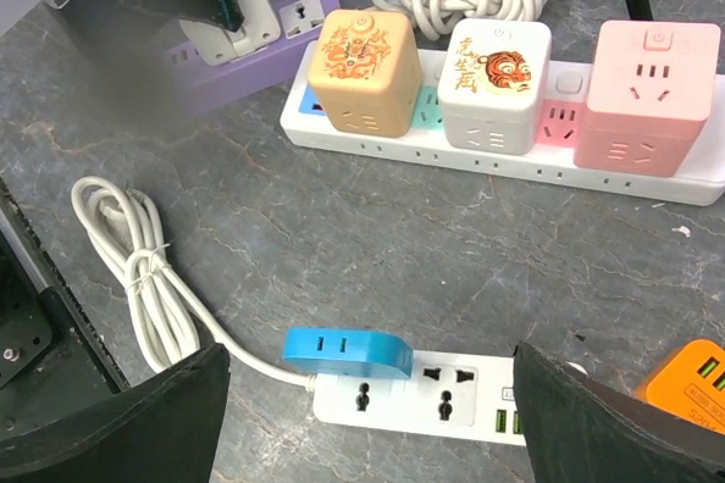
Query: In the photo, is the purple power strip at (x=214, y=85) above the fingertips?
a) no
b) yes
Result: b)
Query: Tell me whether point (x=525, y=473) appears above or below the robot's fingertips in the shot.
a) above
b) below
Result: b)
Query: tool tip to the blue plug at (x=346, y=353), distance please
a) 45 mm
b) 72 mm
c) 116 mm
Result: c)
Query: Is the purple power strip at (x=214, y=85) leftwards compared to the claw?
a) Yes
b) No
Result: a)
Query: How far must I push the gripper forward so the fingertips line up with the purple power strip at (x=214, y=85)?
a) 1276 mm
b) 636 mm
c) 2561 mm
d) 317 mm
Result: d)
